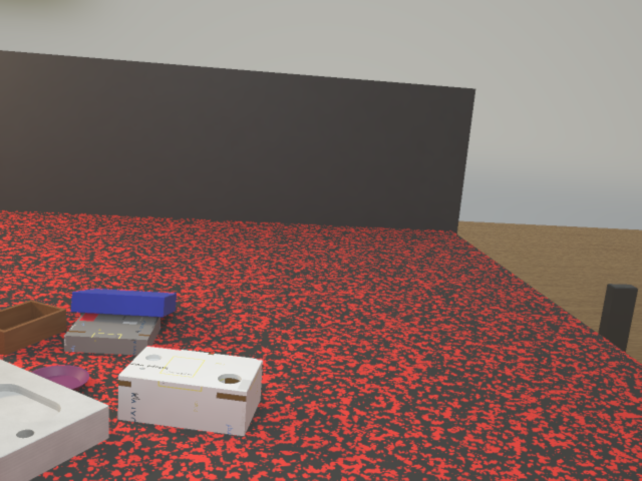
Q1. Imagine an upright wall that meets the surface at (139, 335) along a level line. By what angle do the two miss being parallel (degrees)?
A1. 88°

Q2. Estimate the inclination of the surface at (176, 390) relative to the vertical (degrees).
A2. 0°

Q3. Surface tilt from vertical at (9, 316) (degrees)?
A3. 0°

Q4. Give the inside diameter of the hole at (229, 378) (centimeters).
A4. 2 cm

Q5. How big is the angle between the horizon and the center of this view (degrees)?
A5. 14°

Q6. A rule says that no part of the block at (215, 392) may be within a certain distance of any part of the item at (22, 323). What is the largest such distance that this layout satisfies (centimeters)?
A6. 17 cm

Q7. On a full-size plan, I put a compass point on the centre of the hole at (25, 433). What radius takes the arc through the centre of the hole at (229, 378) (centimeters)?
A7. 18 cm

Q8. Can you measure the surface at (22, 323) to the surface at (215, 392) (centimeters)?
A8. 34 cm

